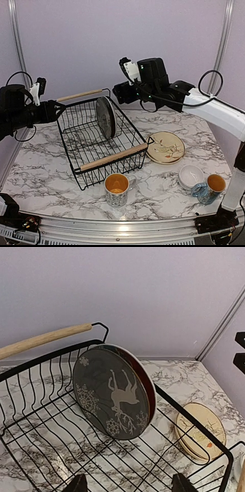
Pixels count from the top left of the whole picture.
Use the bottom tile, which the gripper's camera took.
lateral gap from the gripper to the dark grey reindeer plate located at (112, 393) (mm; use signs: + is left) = 36
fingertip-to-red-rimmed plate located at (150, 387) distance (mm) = 256
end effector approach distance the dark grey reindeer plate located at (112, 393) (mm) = 298
